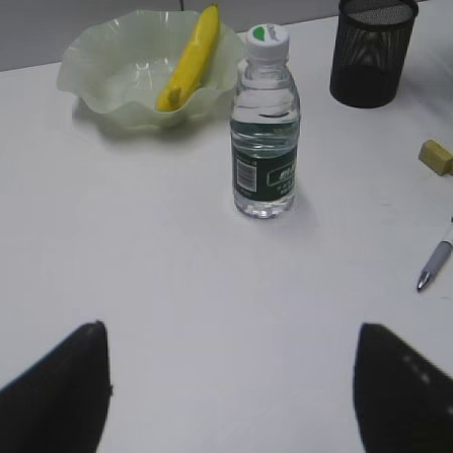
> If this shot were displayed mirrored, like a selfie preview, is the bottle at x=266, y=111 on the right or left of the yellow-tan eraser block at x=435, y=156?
right
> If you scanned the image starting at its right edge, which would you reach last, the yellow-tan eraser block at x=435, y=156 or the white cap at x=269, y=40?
the white cap
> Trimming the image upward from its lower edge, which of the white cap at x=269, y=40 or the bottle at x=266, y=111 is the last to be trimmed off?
the white cap
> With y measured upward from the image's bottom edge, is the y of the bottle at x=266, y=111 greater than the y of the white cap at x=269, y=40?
no
